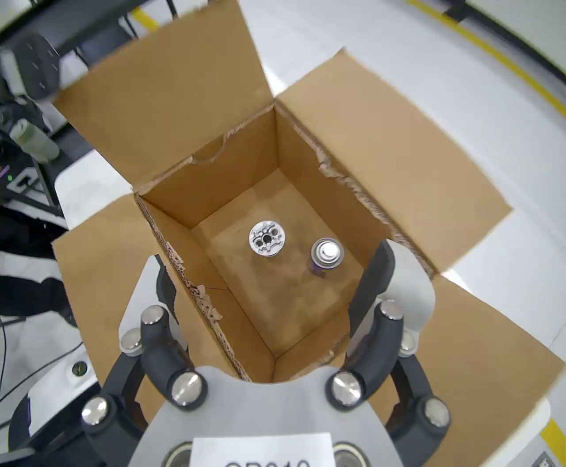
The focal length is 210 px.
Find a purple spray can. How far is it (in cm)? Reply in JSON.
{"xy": [326, 252], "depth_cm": 28.8}
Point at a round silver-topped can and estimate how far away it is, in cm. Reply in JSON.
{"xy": [268, 237], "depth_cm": 34.9}
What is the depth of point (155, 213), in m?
0.29
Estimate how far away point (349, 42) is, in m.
1.40
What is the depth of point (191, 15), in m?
0.23
